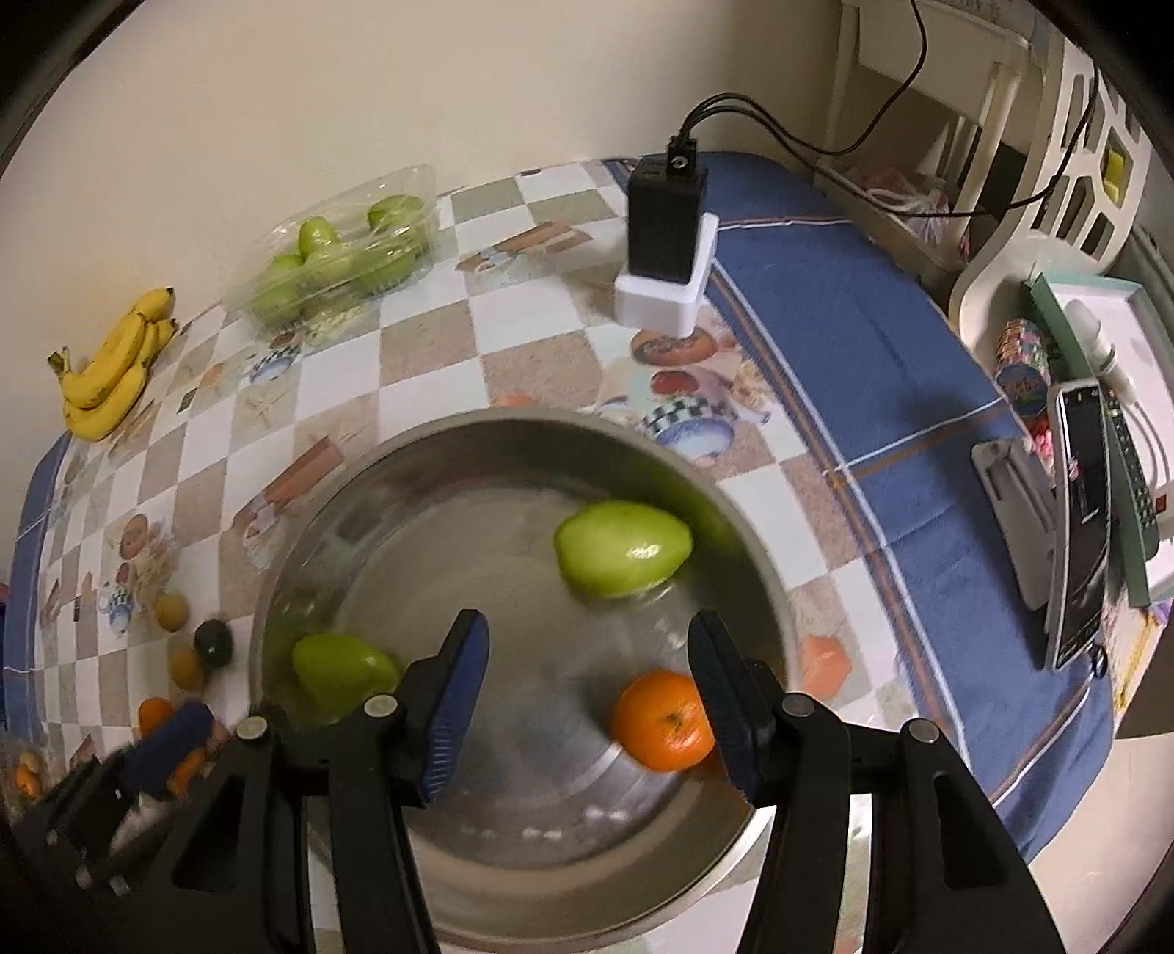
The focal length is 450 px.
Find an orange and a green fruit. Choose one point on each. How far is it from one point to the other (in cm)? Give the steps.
Orange: at (658, 717), depth ≈ 14.3 cm
Green fruit: at (617, 548), depth ≈ 17.4 cm
Offset in the image plane ≈ 5.9 cm
Depth offset = 17.4 - 14.3 = 3.1 cm
Distance = √(offset in the image plane² + depth offset²) = √(5.9² + 3.1²) = 6.7 cm
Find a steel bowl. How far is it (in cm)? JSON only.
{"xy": [552, 842], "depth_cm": 15.2}
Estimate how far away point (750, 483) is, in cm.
21.2
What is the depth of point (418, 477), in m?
0.21
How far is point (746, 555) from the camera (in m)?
0.17
